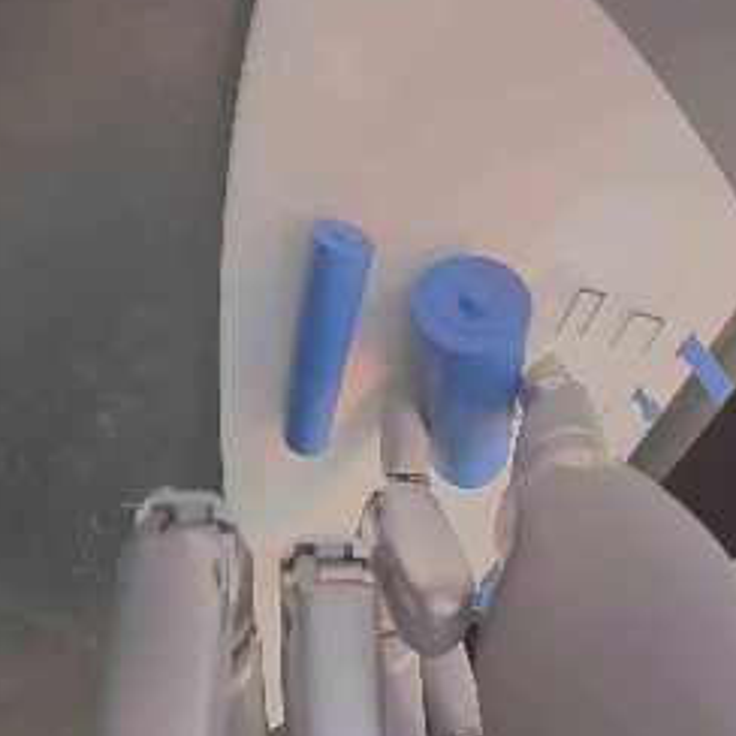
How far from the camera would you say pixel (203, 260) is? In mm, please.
94 millimeters.
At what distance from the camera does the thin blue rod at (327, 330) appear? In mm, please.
96 millimeters.
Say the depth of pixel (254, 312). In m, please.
0.103 meters.
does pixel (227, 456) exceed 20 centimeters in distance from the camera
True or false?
False.
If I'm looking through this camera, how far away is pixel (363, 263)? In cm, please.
9.1 centimeters.
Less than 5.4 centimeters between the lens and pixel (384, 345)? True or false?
False.
